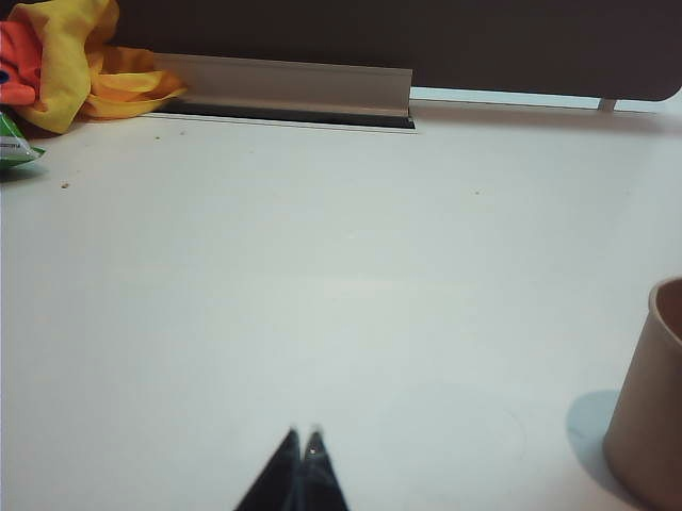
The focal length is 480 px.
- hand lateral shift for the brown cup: Right by 139 millimetres
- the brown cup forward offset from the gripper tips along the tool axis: 87 millimetres
